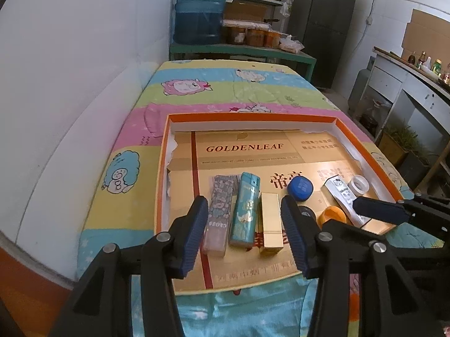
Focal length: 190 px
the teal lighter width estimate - 2 cm
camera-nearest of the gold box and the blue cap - The gold box
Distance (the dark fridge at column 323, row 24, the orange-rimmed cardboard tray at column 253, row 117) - 199 cm
